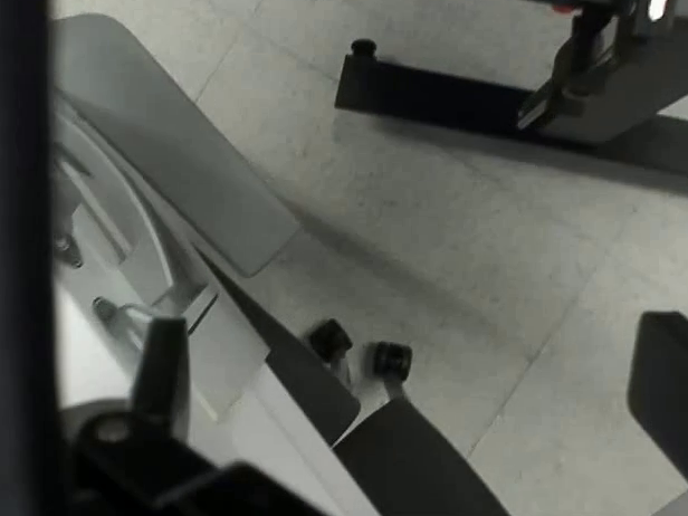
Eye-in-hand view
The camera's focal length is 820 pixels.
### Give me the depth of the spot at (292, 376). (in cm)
70.7 cm

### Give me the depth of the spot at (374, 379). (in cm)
119.6 cm

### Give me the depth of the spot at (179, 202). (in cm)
53.1 cm

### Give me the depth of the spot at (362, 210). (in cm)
120.6 cm

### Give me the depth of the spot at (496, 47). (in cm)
120.6 cm

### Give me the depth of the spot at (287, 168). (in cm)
120.3 cm

